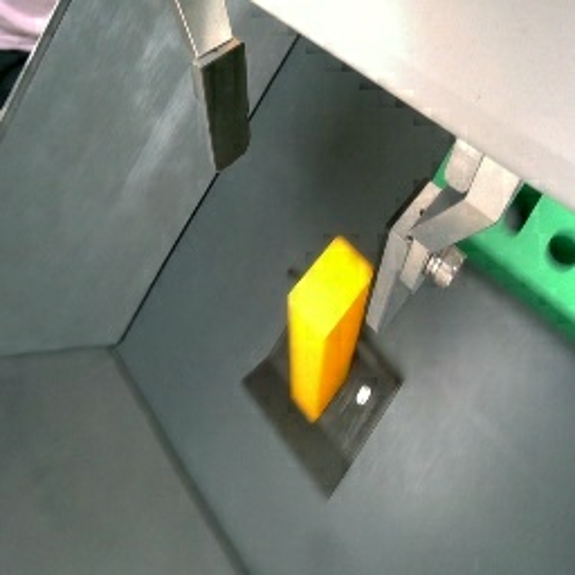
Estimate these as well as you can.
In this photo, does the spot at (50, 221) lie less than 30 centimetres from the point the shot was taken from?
no
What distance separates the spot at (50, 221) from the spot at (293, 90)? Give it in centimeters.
approx 31.5 centimetres
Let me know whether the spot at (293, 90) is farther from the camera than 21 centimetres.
yes
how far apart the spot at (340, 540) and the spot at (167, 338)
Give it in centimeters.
It's about 26.8 centimetres.
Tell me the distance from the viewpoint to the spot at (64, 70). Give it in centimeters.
Looks like 38.3 centimetres.
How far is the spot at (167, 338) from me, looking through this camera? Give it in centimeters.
44.8 centimetres from the camera.
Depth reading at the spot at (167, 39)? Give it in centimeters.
Looks like 39.6 centimetres.
